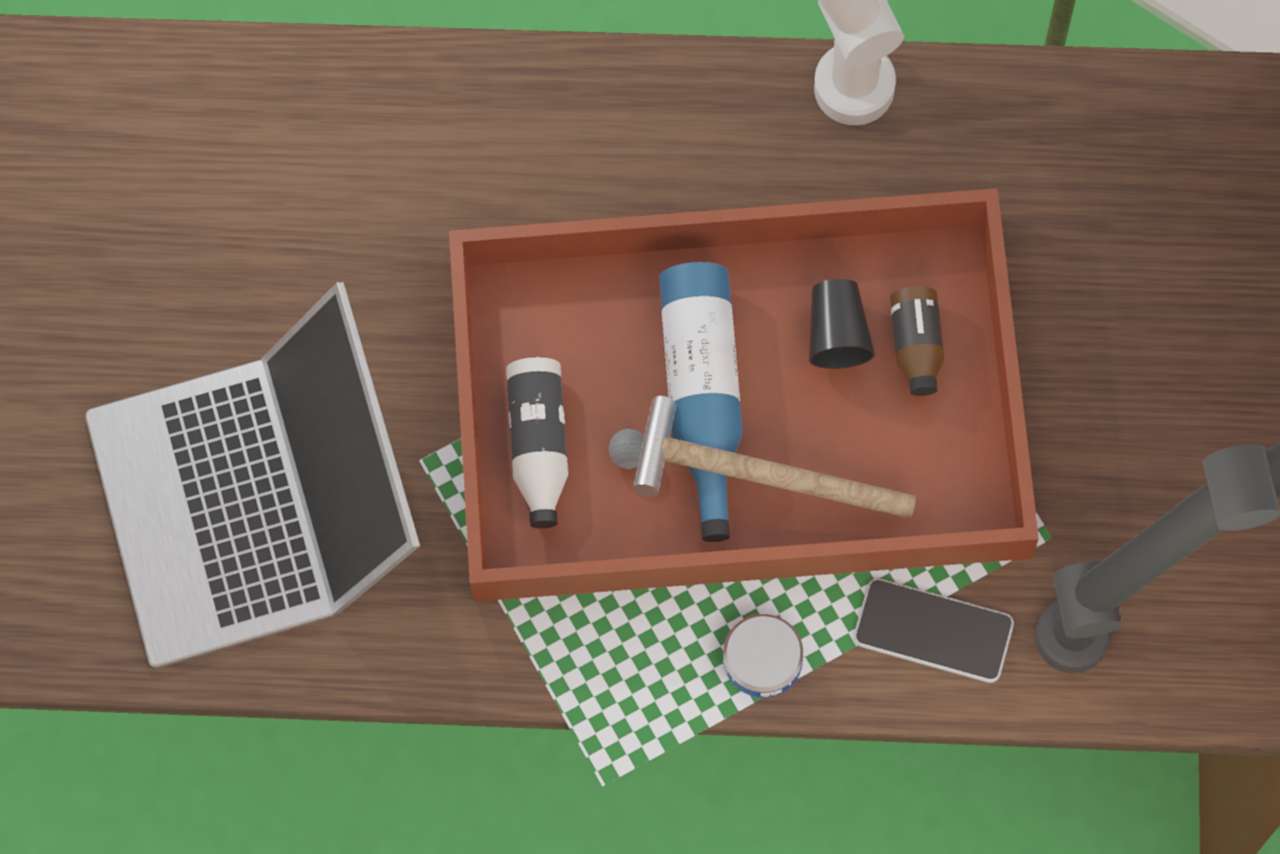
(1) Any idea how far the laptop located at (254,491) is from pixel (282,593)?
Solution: In the real scene, the laptop located at (254,491) and pixel (282,593) are separated by 0.12 m, point to point.
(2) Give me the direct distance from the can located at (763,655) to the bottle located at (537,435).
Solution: As the crow flies, the can located at (763,655) to the bottle located at (537,435) is 0.34 m.
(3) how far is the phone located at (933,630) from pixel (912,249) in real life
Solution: The distance of pixel (912,249) from the phone located at (933,630) is about 0.44 m.
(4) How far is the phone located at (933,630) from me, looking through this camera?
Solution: Measured from the camera, the phone located at (933,630) is 3.43 m away.
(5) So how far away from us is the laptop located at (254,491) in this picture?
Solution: The camera depth at the laptop located at (254,491) is 3.49 m.
